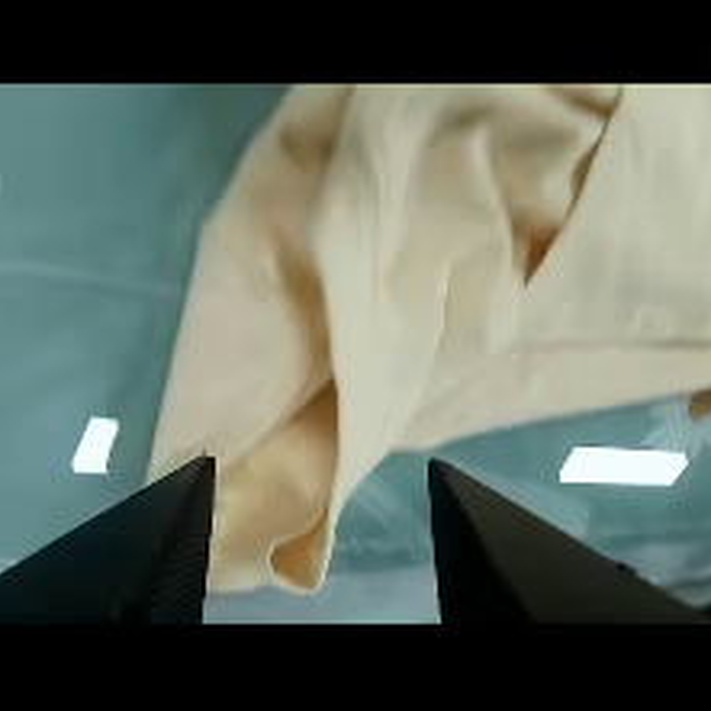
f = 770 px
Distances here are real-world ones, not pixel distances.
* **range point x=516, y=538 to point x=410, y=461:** 266 mm.
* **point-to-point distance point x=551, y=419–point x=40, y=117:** 287 mm.
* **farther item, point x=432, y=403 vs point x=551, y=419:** Point x=551, y=419.
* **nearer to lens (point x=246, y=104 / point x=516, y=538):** Point x=516, y=538.
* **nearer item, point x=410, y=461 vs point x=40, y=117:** Point x=40, y=117.
